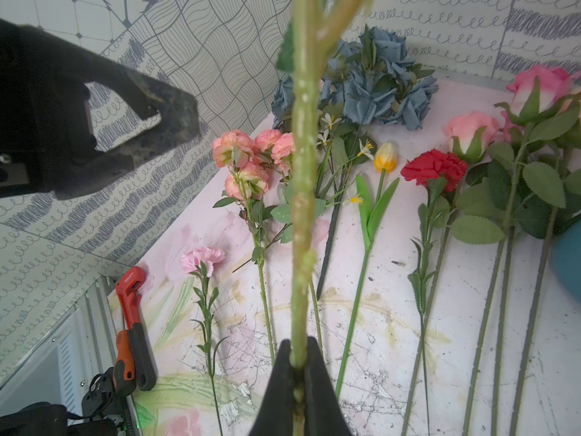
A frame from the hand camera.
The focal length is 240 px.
Query: In the actual world, the spot at pixel x=50, y=353 is how far from the spot at pixel x=382, y=408? Tell me briefly.
Result: Roughly 640 mm in a straight line.
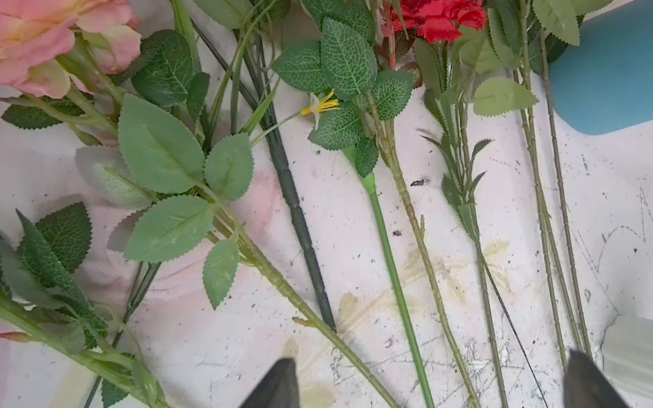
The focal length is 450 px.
Query: In the actual world, the spot at pixel x=32, y=23 is how far from the spot at pixel x=310, y=154? Tell me briefly.
Result: Roughly 157 mm in a straight line.
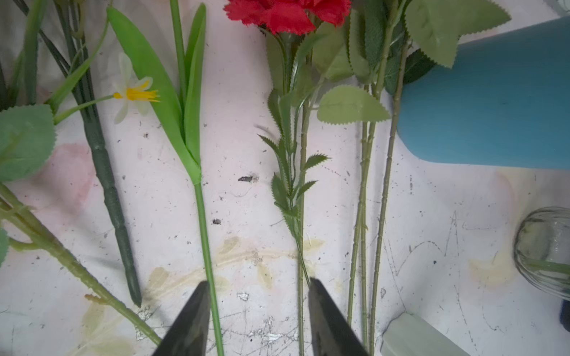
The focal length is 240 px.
Query: In the actual world, the spot at pixel x=384, y=188 is how far from the spot at pixel x=354, y=33? Tell me briefly.
Result: Roughly 130 mm in a straight line.
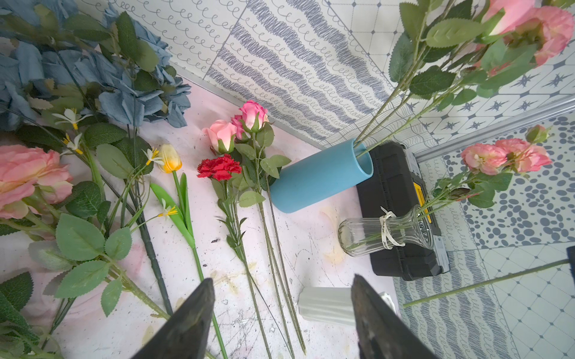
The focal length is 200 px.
Query: In the actual world, the spot at pixel x=102, y=260 is how far from the spot at pixel x=206, y=44? Tell me briefly.
Result: Roughly 371 mm in a straight line.
